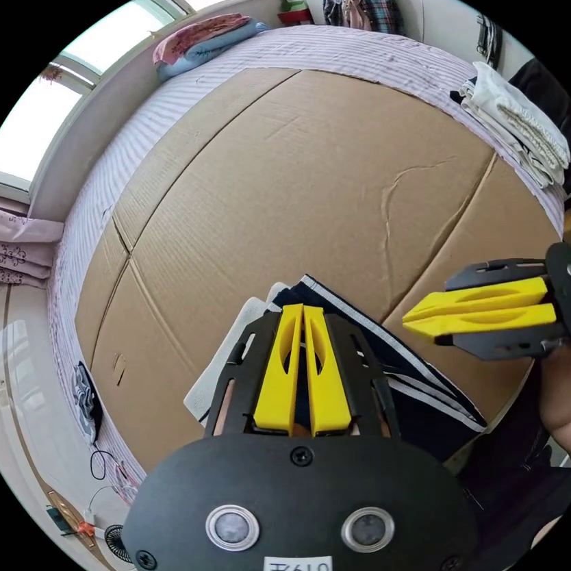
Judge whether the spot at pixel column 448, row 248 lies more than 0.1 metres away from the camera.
yes

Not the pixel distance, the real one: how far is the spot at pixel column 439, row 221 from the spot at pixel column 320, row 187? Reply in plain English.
The spot at pixel column 439, row 221 and the spot at pixel column 320, row 187 sit about 0.191 metres from each other.

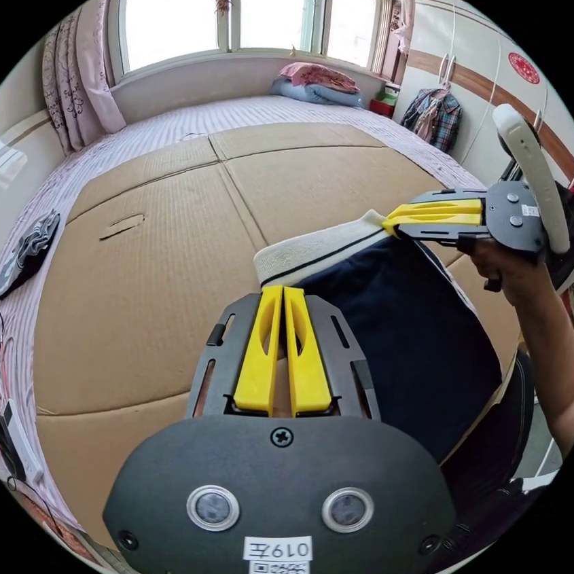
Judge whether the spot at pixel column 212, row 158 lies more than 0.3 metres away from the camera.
yes

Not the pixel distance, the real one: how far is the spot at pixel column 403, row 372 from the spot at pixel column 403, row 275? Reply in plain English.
The spot at pixel column 403, row 372 and the spot at pixel column 403, row 275 sit about 0.134 metres from each other.

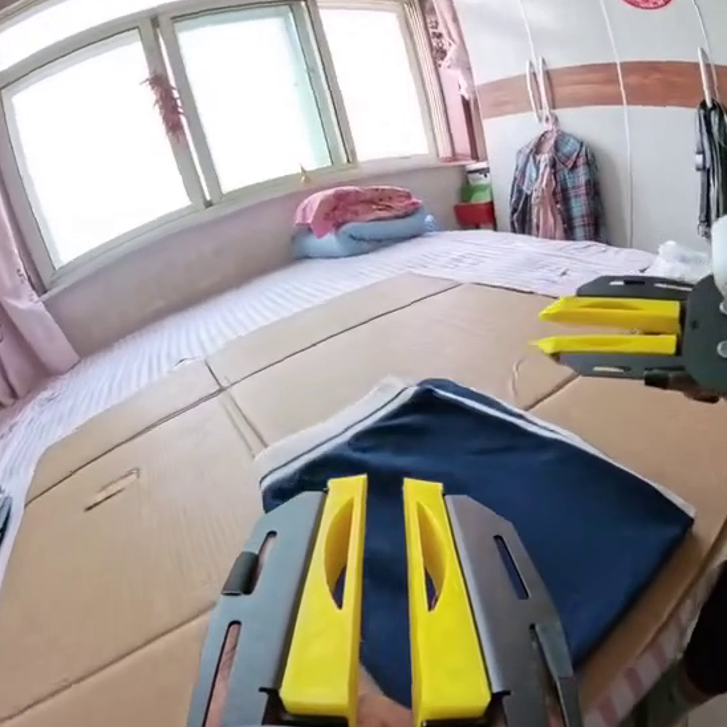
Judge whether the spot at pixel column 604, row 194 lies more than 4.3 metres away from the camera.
no

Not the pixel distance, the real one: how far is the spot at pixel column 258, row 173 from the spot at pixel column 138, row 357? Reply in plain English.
The spot at pixel column 258, row 173 and the spot at pixel column 138, row 357 sit about 1.673 metres from each other.

